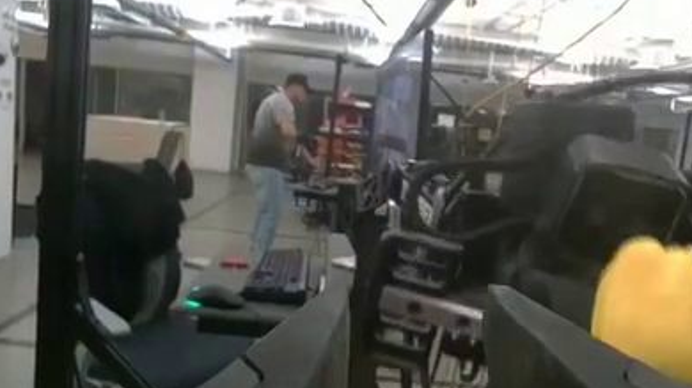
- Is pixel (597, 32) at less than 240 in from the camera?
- yes
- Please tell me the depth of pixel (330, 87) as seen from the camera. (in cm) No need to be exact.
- 506 cm
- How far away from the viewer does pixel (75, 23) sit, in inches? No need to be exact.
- 25 in
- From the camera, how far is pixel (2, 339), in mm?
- 3071 mm
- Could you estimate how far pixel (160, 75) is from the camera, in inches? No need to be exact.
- 200 in
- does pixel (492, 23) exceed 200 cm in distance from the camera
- yes
